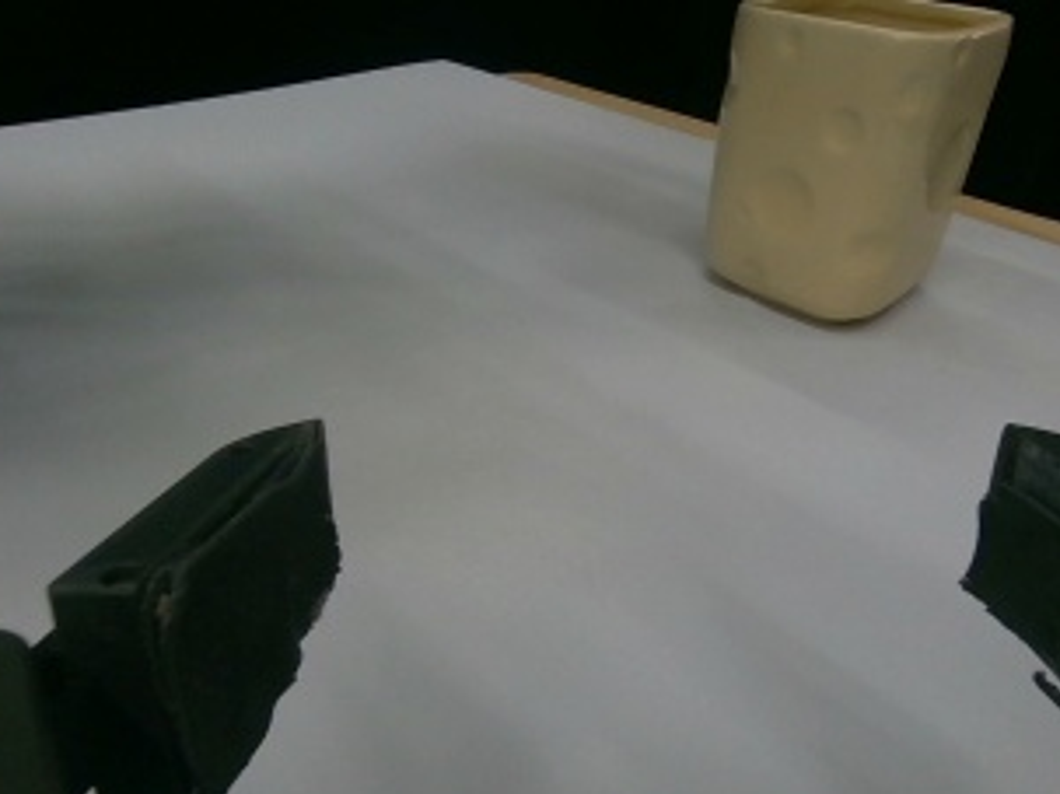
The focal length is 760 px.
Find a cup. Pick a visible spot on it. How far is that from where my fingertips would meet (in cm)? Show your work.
Where the fingertips would meet: pixel (636, 463), depth ≈ 11.2 cm
Cup: pixel (862, 75), depth ≈ 25.3 cm
Ahead = object depth - fingertip depth = 25.3 - 11.2 = 14.1 cm
Right of the fingertips ≈ 8.7 cm
Down from the fingertips ≈ -12.2 cm
Distance = sqrt(ahead^2 + right^2 + down^2) = sqrt(14.1^2 + 8.7^2 + (-12.2)^2) = 20.6 cm
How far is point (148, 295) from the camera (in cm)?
31.4
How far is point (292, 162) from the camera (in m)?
0.448
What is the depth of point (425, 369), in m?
0.277
